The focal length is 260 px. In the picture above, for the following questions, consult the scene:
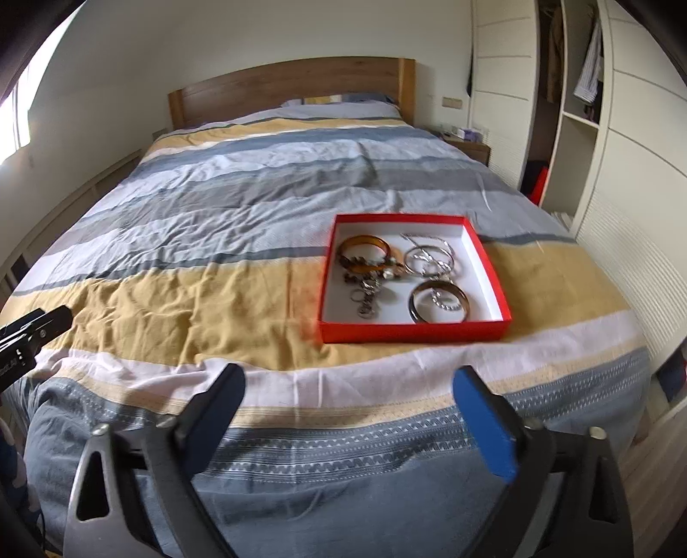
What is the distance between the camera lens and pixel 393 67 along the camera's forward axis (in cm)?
135.0

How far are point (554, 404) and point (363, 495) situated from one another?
19.7 cm

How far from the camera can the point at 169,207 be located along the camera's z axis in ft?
1.793

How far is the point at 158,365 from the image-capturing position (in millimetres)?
239

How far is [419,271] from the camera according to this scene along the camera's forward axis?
13.44 inches

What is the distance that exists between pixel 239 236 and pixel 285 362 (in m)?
0.273

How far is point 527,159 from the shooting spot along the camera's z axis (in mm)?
1158

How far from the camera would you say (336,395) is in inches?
8.61

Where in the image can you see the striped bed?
(215, 241)

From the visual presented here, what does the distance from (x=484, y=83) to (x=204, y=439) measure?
2.211m

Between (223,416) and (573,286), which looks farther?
(573,286)

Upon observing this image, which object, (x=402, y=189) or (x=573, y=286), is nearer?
(x=573, y=286)

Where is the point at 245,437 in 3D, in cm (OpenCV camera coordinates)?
(-8.9, 12.3, 19.0)

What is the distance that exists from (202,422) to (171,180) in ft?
3.417

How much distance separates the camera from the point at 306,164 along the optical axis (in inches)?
26.75

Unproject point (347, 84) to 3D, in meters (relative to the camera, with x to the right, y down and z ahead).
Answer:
(-0.014, -1.452, 1.432)

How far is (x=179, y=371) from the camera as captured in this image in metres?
0.238

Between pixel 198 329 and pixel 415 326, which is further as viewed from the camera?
pixel 198 329
